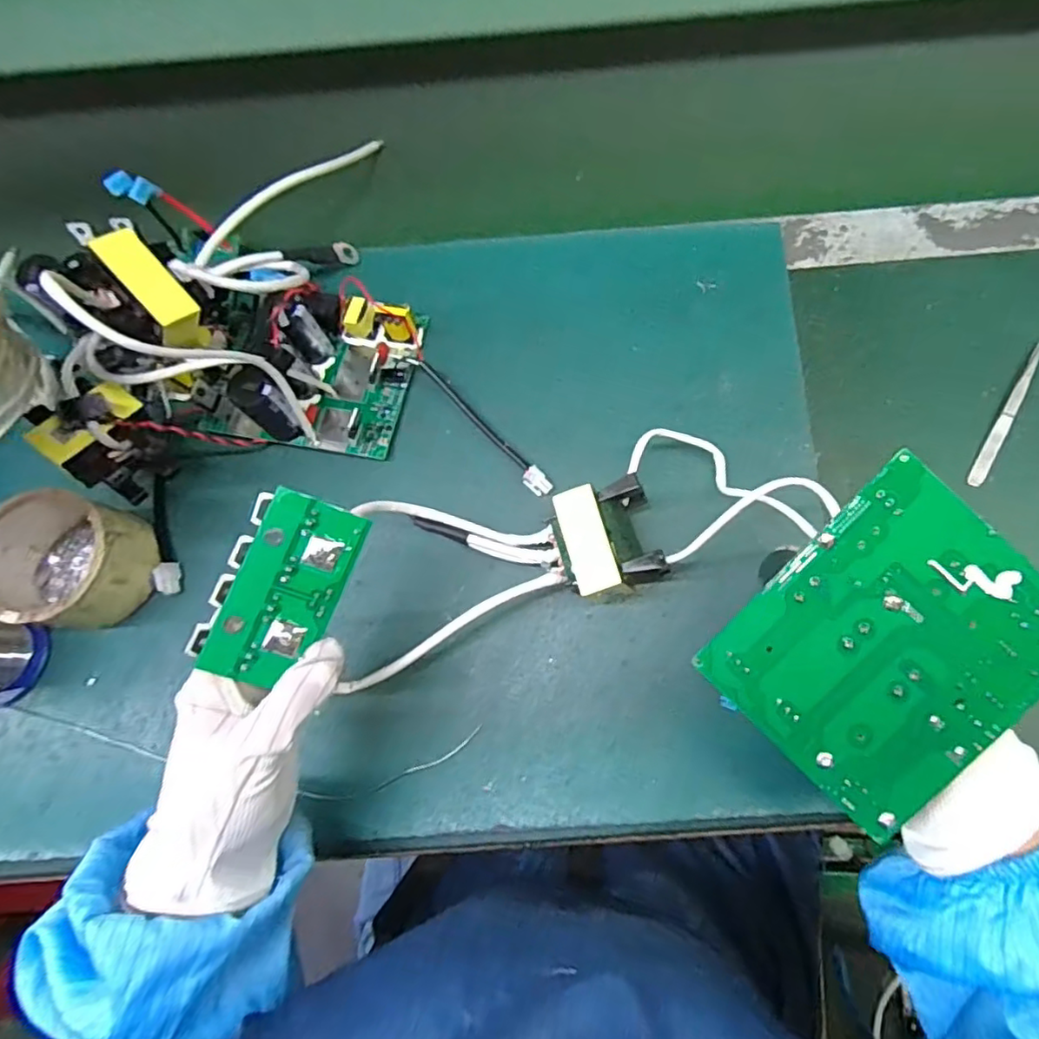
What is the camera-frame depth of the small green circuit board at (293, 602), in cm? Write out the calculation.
Edges: (327, 503), (237, 683)
Actual span across the line of sight ≈ 9.7 cm
Span in pixels = √((327 − 237)² + (683 − 503)²) = 201 px
Focal length ≈ 610 px
Distance = focal length × actual span / span in pixels = 610 × 9.7 / 201 = 29.4 cm
